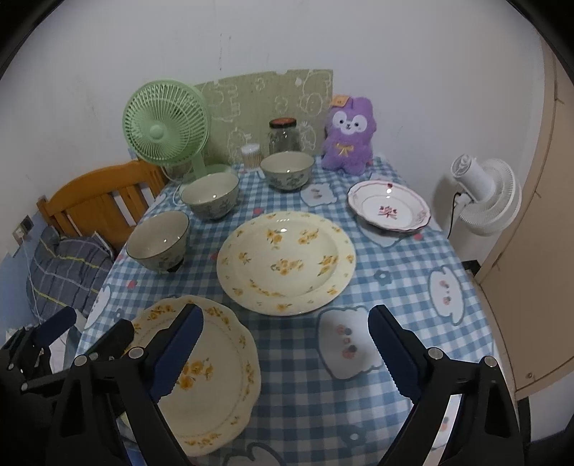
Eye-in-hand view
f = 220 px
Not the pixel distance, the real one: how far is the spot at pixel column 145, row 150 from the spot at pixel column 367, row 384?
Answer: 58.9 centimetres
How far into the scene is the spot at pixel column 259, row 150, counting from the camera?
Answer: 56.8 centimetres
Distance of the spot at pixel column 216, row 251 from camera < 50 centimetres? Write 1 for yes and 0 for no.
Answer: 1
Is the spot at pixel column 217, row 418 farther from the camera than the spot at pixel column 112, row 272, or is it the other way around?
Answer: the spot at pixel column 112, row 272
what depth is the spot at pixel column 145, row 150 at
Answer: 39.3 centimetres
